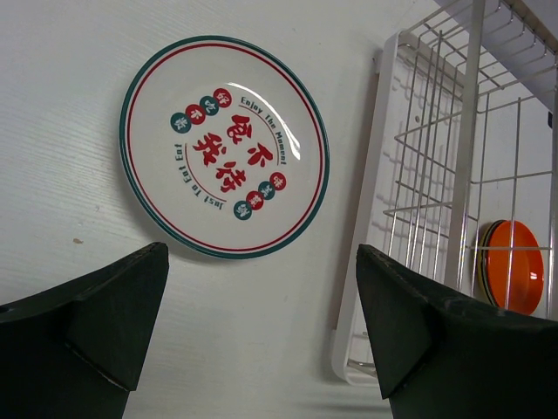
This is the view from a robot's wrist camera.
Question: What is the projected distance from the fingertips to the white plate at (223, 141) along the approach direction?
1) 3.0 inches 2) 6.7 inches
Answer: 2) 6.7 inches

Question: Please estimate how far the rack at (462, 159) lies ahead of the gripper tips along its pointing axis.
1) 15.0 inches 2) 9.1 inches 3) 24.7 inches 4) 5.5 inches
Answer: 4) 5.5 inches

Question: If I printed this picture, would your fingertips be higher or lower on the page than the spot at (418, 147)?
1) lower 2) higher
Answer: 1) lower

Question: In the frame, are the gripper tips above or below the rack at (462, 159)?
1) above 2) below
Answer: 2) below

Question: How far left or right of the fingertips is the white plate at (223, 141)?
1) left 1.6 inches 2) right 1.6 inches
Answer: 1) left 1.6 inches

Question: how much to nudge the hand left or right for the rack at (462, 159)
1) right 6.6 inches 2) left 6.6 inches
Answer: 1) right 6.6 inches

